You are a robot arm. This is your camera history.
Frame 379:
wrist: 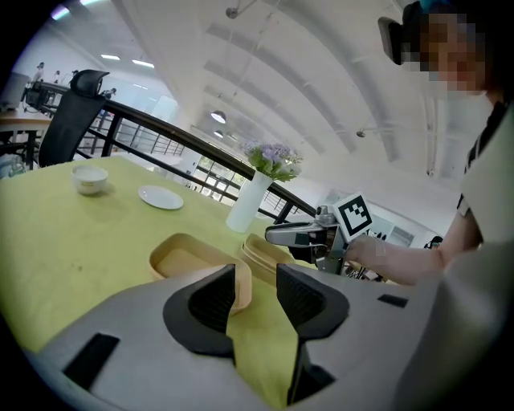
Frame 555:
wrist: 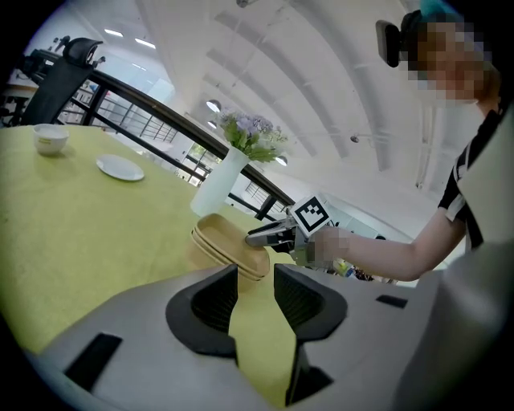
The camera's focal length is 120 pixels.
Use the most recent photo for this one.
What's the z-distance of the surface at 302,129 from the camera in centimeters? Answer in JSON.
{"estimate_cm": 363.4}
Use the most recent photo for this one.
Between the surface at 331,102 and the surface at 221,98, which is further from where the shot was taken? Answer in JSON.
{"estimate": "surface at 221,98"}
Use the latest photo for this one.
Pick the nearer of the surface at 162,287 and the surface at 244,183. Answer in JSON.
{"estimate": "surface at 162,287"}
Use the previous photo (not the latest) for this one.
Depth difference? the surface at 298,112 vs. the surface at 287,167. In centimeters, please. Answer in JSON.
{"estimate_cm": 270.4}
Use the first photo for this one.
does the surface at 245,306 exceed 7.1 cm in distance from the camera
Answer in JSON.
{"estimate": true}
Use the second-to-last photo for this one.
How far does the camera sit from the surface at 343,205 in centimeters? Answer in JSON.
{"estimate_cm": 17.3}
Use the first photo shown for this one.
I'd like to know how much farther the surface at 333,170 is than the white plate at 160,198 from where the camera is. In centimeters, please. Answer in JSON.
{"estimate_cm": 377.3}
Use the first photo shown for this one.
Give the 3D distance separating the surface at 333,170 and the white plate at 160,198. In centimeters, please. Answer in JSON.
{"estimate_cm": 515.1}
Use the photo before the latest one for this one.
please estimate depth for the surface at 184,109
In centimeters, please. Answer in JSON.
{"estimate_cm": 355.6}
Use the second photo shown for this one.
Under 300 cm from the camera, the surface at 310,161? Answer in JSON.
{"estimate": false}
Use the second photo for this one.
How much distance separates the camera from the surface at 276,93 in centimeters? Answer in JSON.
{"estimate_cm": 277.1}
